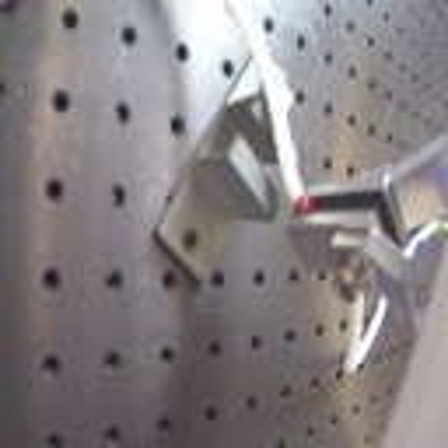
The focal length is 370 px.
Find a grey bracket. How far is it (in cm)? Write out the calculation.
Location: (225, 183)
Edges: (198, 157), (275, 198)
Size in the image = √((275 − 198)² + (198 − 157)²) = 87 px
True size ≈ 3.3 cm
Distance from the camera = focal length × true size ÷ size in the image = 370 × 3.3 ÷ 87 = 14.0 cm
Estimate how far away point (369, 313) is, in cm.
24.0
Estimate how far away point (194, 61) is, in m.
0.153
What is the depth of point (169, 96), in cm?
14.7
